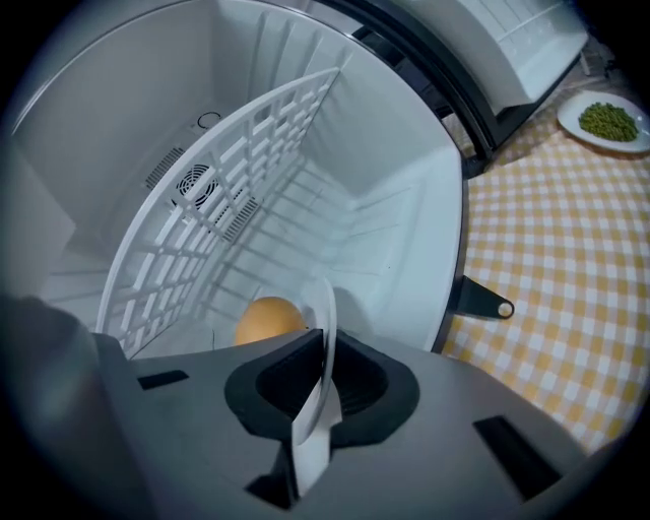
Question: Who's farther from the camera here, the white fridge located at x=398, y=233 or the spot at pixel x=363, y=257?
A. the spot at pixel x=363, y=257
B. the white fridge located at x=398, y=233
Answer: A

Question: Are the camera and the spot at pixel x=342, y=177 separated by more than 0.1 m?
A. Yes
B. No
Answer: A

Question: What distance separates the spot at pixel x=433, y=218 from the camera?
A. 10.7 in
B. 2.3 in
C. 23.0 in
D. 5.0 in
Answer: D

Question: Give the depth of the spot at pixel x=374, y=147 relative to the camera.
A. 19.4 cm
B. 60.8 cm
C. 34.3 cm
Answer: A

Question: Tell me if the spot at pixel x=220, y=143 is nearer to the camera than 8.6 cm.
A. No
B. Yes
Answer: A

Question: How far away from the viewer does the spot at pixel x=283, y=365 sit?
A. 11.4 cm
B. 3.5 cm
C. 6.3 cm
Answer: C

